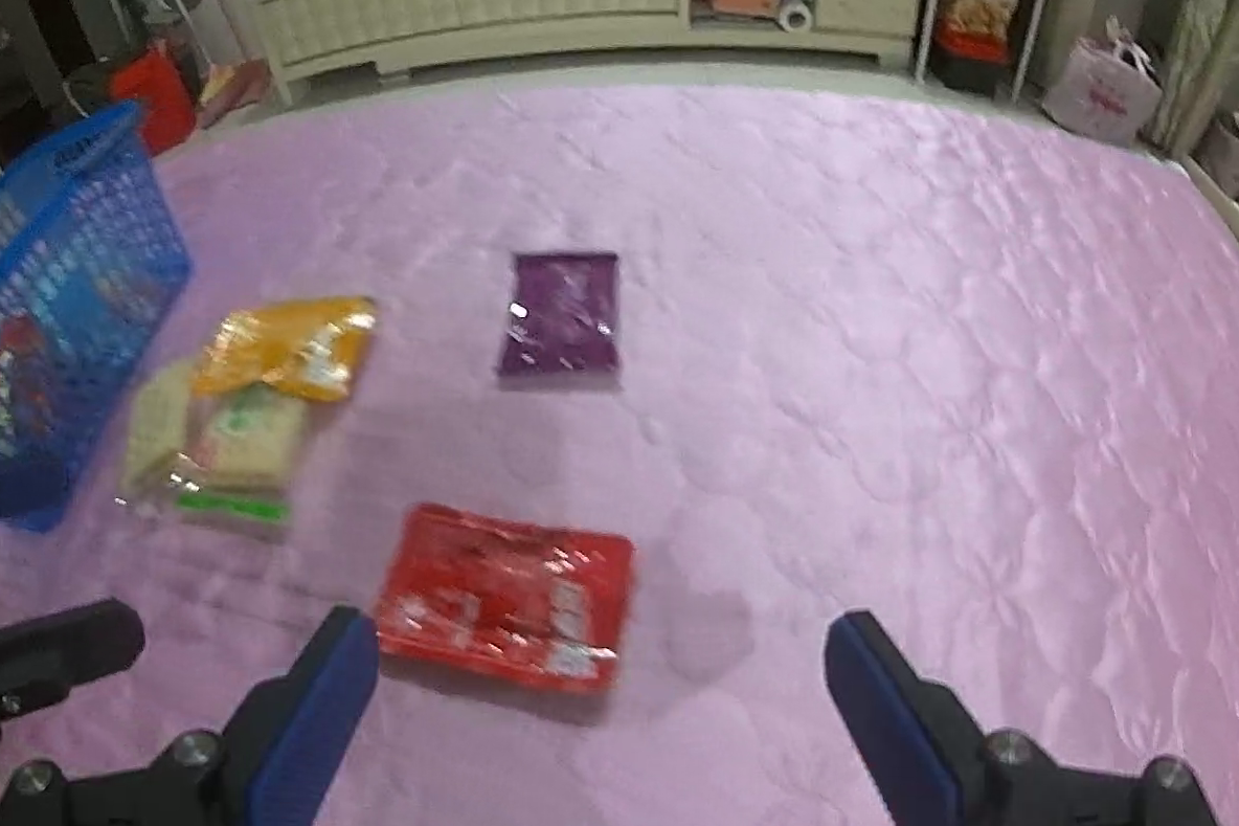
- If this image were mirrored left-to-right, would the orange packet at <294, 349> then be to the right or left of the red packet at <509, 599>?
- Right
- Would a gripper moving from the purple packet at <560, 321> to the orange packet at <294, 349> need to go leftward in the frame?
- Yes
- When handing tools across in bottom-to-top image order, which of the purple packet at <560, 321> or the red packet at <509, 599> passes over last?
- The purple packet
